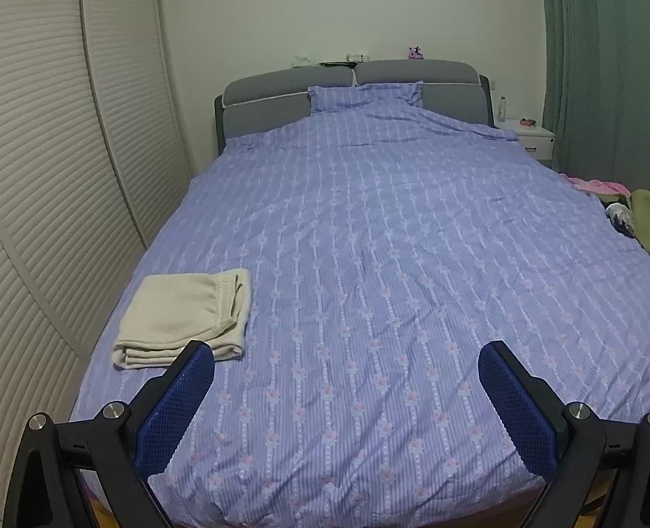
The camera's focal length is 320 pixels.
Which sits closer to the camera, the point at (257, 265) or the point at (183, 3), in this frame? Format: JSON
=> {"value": "point at (257, 265)"}
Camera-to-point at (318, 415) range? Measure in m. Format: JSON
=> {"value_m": 0.50}
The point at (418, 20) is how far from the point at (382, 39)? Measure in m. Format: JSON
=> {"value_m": 0.31}
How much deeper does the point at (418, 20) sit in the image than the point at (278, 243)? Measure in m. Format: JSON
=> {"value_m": 0.80}
